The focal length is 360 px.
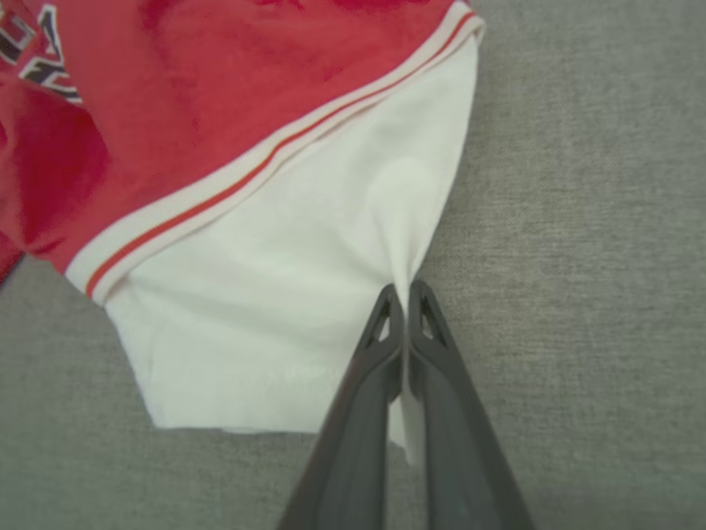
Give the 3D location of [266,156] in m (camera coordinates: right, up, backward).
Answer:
(-0.030, 0.037, -0.128)

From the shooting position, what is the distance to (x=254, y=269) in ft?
0.394

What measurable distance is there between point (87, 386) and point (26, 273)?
6.5 centimetres

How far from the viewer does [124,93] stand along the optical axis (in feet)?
0.429

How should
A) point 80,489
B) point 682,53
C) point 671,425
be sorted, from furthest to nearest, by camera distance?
1. point 80,489
2. point 682,53
3. point 671,425

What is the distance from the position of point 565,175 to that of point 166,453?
0.158 metres

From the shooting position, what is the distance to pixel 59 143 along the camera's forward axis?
140 mm

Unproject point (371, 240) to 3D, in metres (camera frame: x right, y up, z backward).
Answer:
(0.005, 0.007, -0.108)

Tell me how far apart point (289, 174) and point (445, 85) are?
5.8 cm

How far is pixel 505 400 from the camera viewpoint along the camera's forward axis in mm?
97

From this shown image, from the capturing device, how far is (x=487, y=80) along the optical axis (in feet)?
0.400

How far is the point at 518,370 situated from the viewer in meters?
0.097

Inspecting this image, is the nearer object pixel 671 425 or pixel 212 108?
pixel 671 425

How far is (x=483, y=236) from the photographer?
108 millimetres

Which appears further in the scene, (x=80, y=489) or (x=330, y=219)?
(x=80, y=489)

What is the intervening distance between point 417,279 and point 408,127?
0.048 m

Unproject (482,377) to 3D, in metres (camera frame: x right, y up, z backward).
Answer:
(0.037, -0.032, -0.100)

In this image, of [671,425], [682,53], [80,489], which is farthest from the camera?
[80,489]

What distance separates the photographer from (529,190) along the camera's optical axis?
0.107m

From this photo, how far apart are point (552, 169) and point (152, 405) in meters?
0.148

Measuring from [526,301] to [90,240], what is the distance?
144 millimetres

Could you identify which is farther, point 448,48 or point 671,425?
point 448,48

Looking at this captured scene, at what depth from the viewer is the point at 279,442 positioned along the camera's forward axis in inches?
4.54
